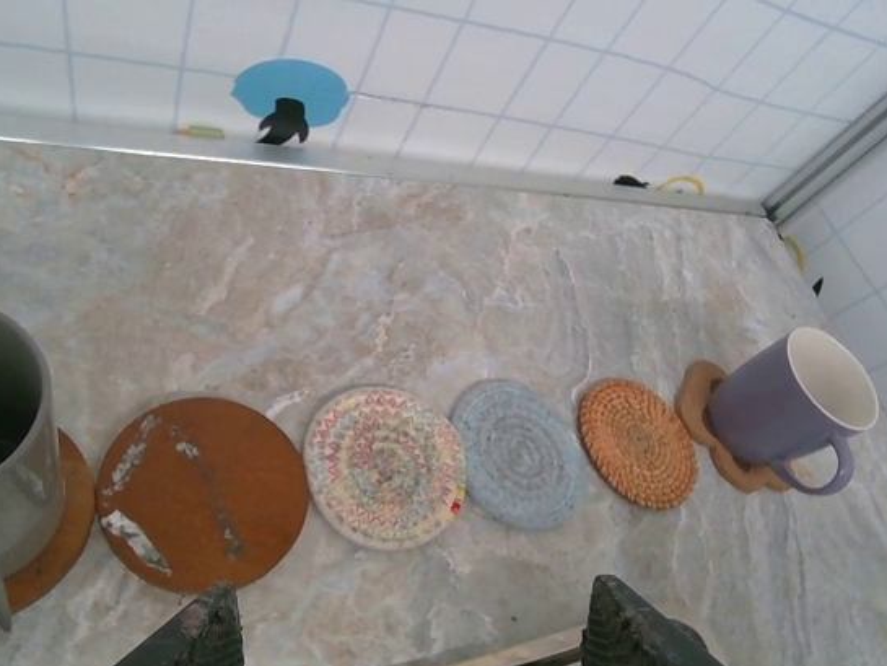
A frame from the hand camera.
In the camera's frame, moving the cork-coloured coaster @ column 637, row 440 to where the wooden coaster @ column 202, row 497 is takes 0.284 m to the left, 0.019 m down and 0.148 m back.
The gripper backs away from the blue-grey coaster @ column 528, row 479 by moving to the left.
